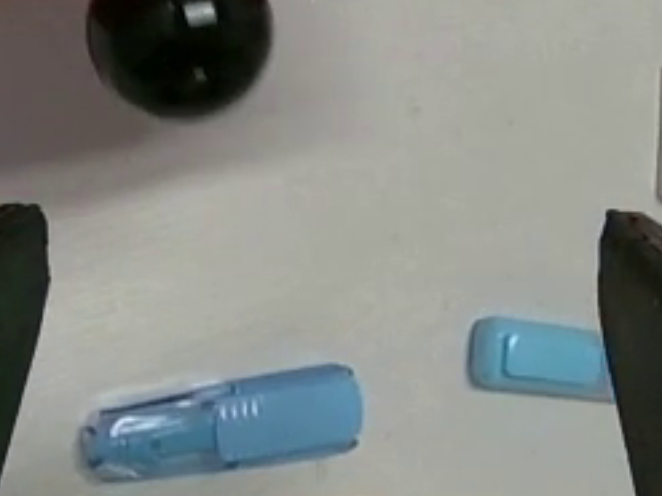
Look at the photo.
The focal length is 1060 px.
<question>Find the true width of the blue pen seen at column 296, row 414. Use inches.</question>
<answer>0.9 inches</answer>
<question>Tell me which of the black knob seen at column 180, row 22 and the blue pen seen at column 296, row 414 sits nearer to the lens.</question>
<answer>The black knob</answer>
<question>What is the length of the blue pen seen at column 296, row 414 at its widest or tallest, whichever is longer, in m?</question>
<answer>0.084 meters</answer>
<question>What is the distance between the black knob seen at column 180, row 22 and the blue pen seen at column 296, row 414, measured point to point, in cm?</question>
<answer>18.5 centimeters</answer>
